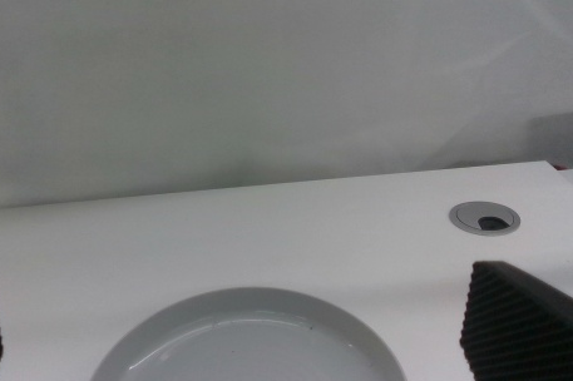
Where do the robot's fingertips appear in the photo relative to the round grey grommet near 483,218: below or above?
Below.
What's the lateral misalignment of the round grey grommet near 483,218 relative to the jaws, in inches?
9.1 inches to the right.
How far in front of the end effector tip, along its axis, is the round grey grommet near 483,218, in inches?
13.9 inches.
